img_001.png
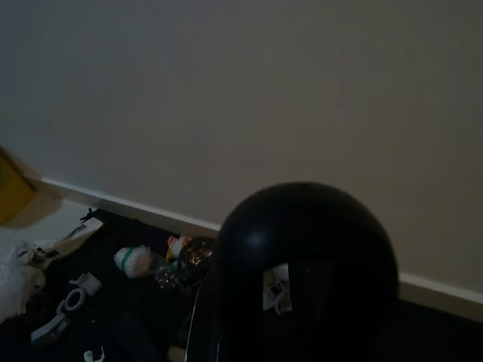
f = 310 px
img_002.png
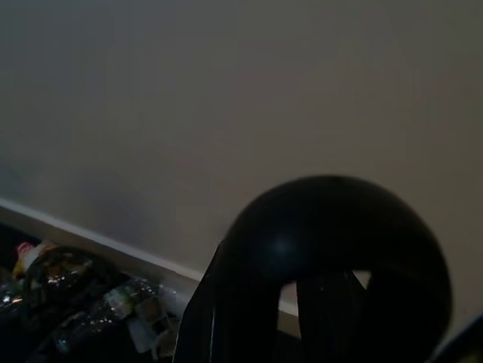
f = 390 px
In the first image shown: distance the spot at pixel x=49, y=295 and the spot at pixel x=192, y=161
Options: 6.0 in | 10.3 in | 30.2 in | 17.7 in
17.7 in
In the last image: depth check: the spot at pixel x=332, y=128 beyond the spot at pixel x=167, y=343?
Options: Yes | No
No
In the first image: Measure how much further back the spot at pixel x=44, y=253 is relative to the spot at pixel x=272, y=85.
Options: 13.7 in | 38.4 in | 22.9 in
13.7 in
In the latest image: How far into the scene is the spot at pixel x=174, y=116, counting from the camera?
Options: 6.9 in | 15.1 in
15.1 in
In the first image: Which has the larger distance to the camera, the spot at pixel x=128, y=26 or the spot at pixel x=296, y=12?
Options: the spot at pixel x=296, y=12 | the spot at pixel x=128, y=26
the spot at pixel x=128, y=26
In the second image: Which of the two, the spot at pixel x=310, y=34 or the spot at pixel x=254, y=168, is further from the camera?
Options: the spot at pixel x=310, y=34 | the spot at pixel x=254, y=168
the spot at pixel x=254, y=168
